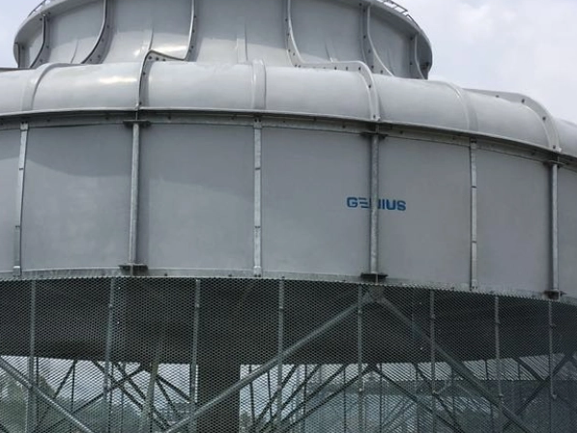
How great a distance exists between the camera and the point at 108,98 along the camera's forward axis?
12836 millimetres

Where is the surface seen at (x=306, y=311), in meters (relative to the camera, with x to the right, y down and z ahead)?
(0.22, 1.15, 12.17)

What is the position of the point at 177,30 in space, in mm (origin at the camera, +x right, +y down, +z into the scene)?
(-1779, -2954, 16480)

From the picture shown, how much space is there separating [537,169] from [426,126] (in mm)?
1930

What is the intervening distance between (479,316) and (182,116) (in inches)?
184

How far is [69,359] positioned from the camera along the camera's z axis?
12424mm

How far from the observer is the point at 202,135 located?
1276cm

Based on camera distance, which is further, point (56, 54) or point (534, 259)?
point (56, 54)

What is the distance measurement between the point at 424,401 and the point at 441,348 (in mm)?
730

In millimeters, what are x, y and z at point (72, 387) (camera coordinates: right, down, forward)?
(-2560, 2014, 11808)

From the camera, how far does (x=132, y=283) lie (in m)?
12.1

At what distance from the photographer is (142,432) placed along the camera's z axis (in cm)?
1139

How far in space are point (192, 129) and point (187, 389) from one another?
3.25 metres

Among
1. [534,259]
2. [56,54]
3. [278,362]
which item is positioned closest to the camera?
[278,362]

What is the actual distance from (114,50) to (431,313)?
7.28m

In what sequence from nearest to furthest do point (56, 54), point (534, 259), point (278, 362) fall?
1. point (278, 362)
2. point (534, 259)
3. point (56, 54)

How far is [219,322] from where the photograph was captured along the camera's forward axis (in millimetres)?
11911

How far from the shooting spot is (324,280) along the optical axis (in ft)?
40.5

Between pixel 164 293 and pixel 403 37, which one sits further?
pixel 403 37

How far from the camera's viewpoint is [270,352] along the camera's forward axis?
39.0ft

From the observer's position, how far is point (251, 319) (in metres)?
12.0

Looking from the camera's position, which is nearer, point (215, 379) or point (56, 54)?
point (215, 379)

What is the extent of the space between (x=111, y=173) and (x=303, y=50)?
5103 mm
